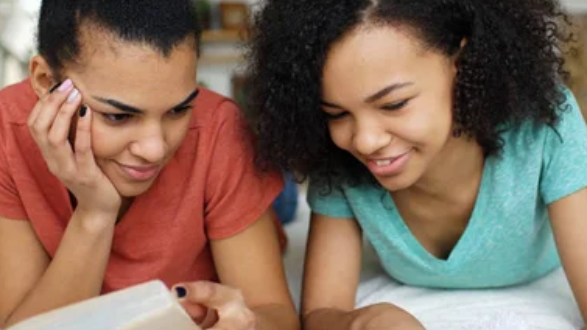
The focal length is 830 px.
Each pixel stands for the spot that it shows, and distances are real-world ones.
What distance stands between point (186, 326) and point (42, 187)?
0.48 meters

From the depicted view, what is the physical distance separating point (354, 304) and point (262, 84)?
0.37 meters

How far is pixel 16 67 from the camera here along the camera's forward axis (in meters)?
5.74

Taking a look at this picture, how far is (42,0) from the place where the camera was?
1.14 metres

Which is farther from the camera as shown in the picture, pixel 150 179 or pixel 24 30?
pixel 24 30

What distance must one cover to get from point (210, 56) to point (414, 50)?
5.28 metres

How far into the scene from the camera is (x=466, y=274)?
1.37 m

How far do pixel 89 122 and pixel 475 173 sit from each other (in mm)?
601

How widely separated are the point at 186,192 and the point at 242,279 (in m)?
0.15

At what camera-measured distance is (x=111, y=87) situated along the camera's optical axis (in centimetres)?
104

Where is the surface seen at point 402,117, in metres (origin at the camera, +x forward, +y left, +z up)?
(1.06, -0.14, 0.06)

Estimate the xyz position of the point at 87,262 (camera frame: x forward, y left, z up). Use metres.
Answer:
(1.09, 0.27, -0.13)

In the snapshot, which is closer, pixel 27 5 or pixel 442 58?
pixel 442 58

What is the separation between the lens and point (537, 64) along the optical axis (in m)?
1.20

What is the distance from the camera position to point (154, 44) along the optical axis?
3.47ft

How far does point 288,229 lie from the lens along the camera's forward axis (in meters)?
2.13

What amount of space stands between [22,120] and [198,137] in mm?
251

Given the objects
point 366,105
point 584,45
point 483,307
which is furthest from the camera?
point 584,45

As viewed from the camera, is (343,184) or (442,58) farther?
(343,184)

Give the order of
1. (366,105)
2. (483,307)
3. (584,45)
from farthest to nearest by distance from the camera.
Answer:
1. (584,45)
2. (483,307)
3. (366,105)

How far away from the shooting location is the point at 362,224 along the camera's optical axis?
4.39 ft

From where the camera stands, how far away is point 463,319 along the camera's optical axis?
126 centimetres

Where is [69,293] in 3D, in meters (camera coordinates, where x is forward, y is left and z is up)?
(1.09, 0.29, -0.17)
